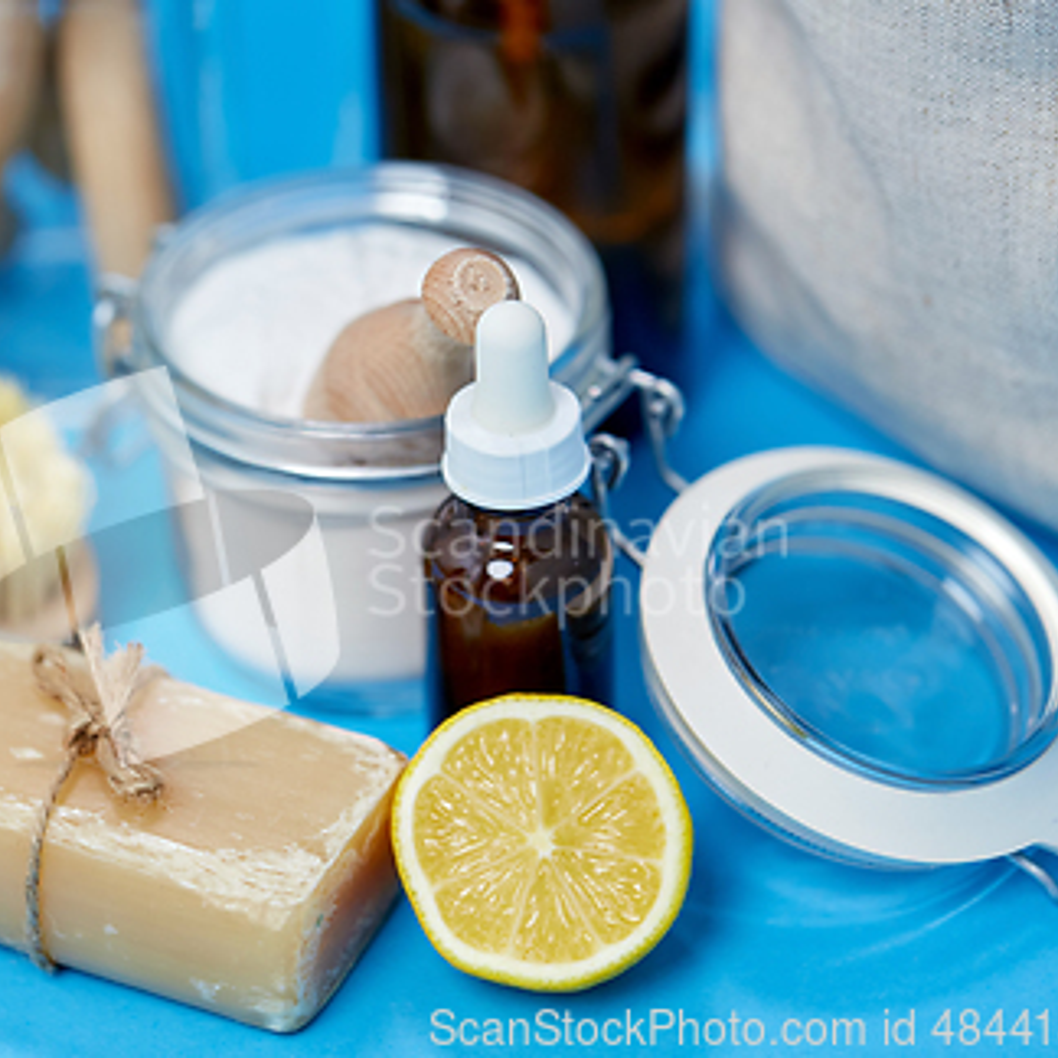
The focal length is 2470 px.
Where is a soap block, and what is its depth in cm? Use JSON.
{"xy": [112, 863], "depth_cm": 43.8}
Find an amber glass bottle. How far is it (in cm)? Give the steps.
Location: (517, 533)
Opposite edges: (514, 302), (517, 690)
Size in the image = sqrt((517 - 514)**2 + (690 - 302)**2) = 388 px
Physical size ~ 7.1 cm
Distance = focal length * physical size / size in the image = 2470 * 7.1 / 388 = 45.2 cm
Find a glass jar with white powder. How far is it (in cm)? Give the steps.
Location: (334, 471)
Opposite edges: (269, 667), (386, 164)
Size in the image = sqrt((386 - 269)**2 + (667 - 164)**2) = 516 px
Physical size ~ 10.5 cm
Distance = focal length * physical size / size in the image = 2470 * 10.5 / 516 = 50.3 cm
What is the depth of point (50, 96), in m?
0.599
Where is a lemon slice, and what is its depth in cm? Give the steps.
Location: (543, 844)
Opposite edges: (435, 733), (648, 951)
Size in the image = sqrt((648 - 435)**2 + (951 - 733)**2) = 305 px
Physical size ~ 5.4 cm
Distance = focal length * physical size / size in the image = 2470 * 5.4 / 305 = 43.7 cm
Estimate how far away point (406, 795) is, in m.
0.443
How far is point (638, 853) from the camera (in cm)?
43.7
